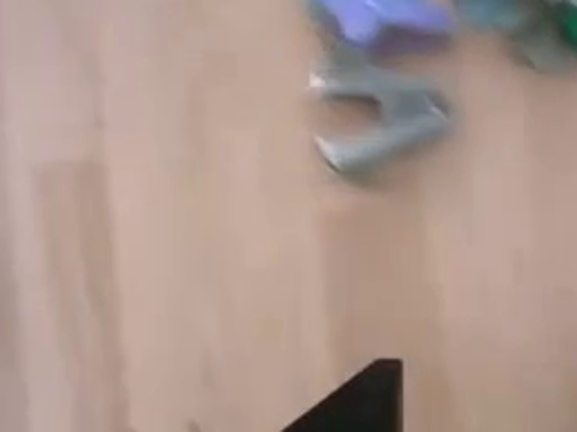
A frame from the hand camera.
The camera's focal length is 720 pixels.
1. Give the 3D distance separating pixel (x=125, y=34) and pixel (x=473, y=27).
15.7 cm
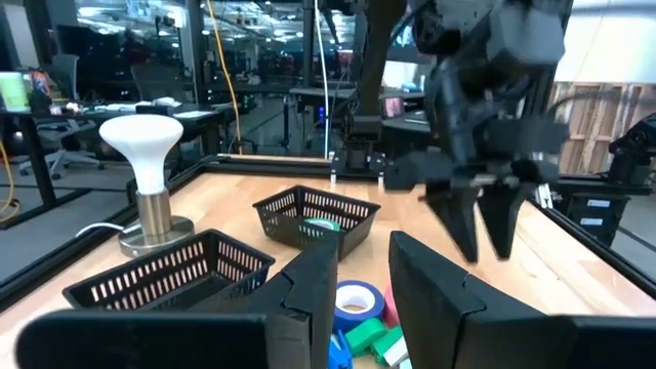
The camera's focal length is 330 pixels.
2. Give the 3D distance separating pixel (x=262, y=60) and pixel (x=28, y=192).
255.3 cm
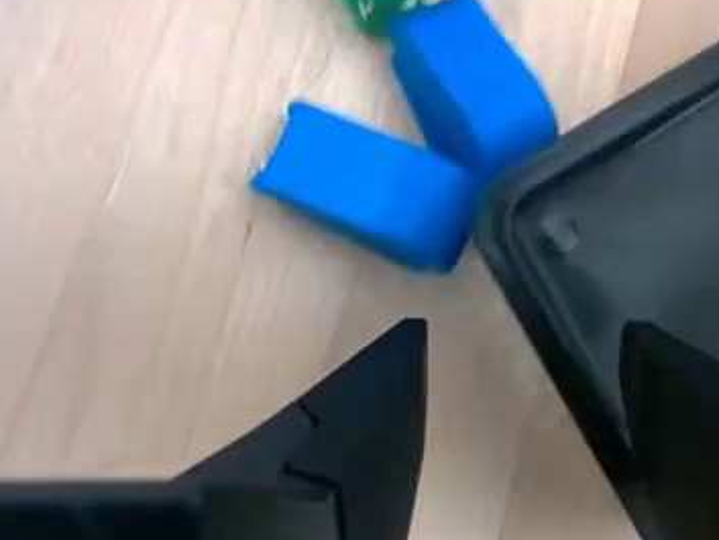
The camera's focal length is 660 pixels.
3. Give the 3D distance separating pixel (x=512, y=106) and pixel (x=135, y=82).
6.7 cm
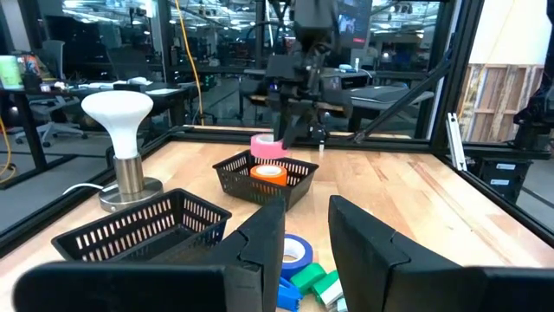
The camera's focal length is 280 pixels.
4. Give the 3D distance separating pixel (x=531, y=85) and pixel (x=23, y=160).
579.1 cm
